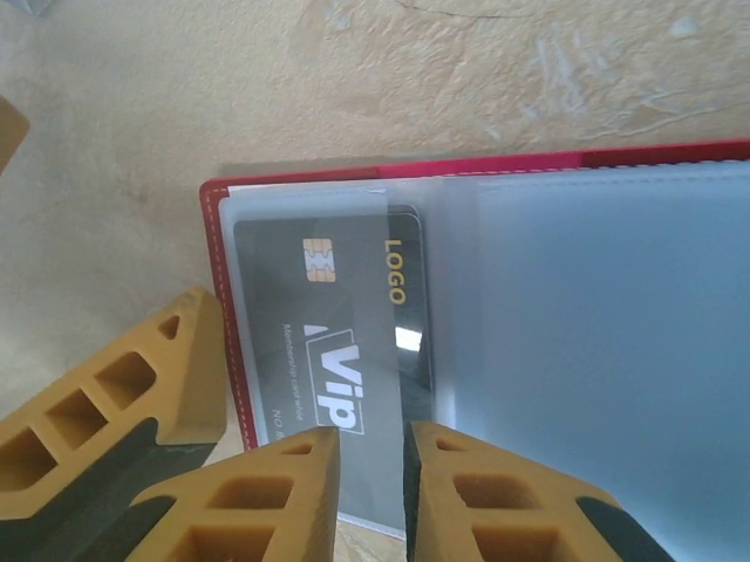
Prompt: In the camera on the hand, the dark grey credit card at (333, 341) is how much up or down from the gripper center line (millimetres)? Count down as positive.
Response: -4

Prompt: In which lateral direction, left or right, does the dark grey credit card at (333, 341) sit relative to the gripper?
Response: left

